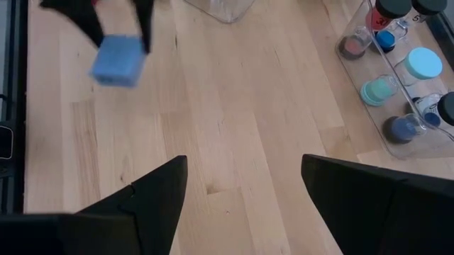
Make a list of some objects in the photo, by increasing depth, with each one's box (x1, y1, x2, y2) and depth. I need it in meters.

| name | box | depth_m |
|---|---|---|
| small glass jar | [394, 47, 443, 86] | 0.290 |
| small glass jar | [382, 113, 427, 144] | 0.351 |
| small glass jar | [360, 75, 399, 106] | 0.362 |
| small glass jar | [338, 26, 372, 60] | 0.389 |
| clear plastic bin | [336, 0, 454, 159] | 0.408 |

